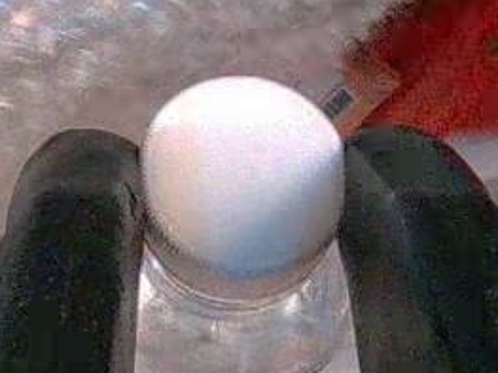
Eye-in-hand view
(1) Scanning the photo bottom row first and moving up, which gets encountered earlier, the bottle at 241,290 or the white cap at 241,156?
Solution: the bottle
(2) Sweeping a ruler's edge top-to-bottom across the picture, which object does it meet first, the white cap at 241,156 or the bottle at 241,290?
Solution: the white cap
